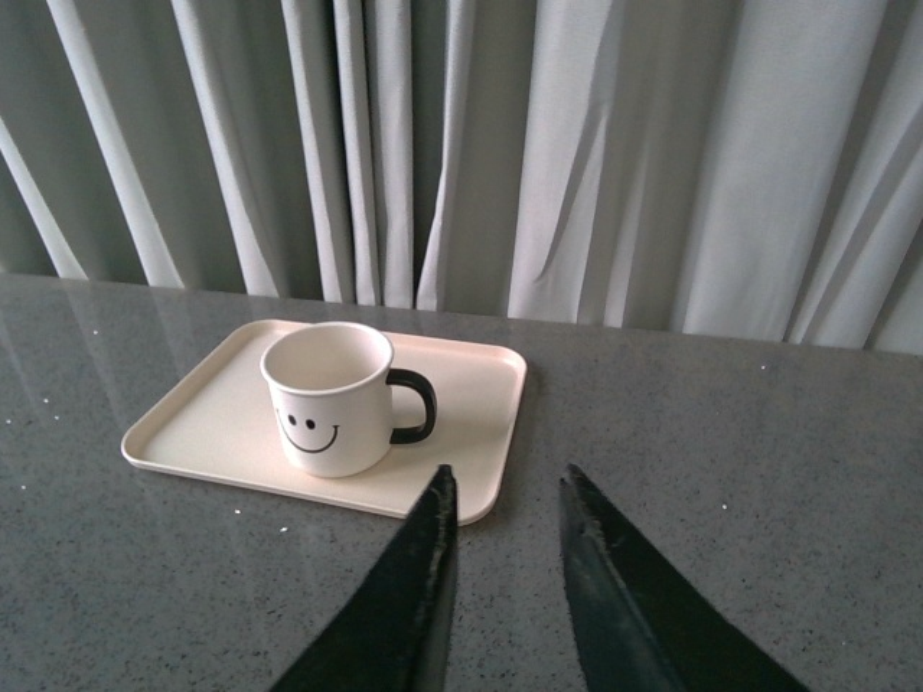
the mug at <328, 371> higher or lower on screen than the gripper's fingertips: higher
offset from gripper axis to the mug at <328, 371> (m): left 0.117 and down 0.175
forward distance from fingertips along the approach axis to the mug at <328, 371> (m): 0.318
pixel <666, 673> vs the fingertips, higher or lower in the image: lower
